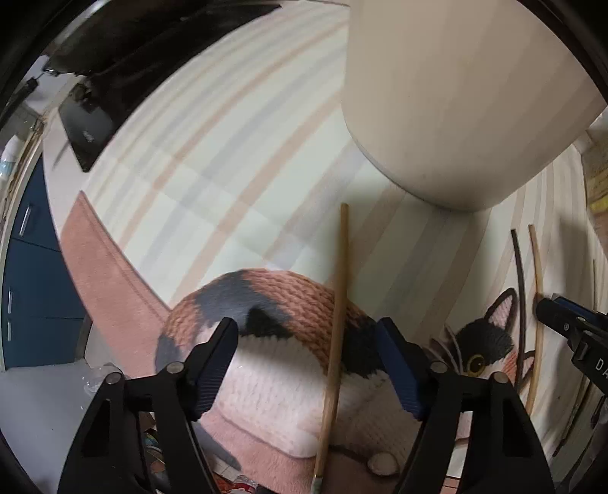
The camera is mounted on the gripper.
[request] Give the depth of point (x=226, y=243) relative to the camera. Report lengths in inches.
[reply] 5.7 inches
[request] For this image, determine the depth of point (x=231, y=288). Report lengths in inches.
[reply] 5.5 inches
[request] Looking at this photo, what's the depth of point (x=418, y=104) (inches)?
[reply] 3.0 inches
[request] How far does the camera sit from point (x=293, y=416) (inches)?
[reply] 4.9 inches
[request] How much distance lies between point (x=293, y=416) and point (x=461, y=155), point to point (inches)?
[reply] 6.8 inches
[request] Which is nearer in depth, point (x=461, y=155) or point (x=384, y=138)?
[reply] Point (x=461, y=155)
[request] Could you tell me how far apart point (x=226, y=243) and point (x=384, y=138) really are (inches)?
[reply] 4.6 inches
[request] So how far away from us is point (x=493, y=190) in this picture (inches)?
[reply] 3.8 inches
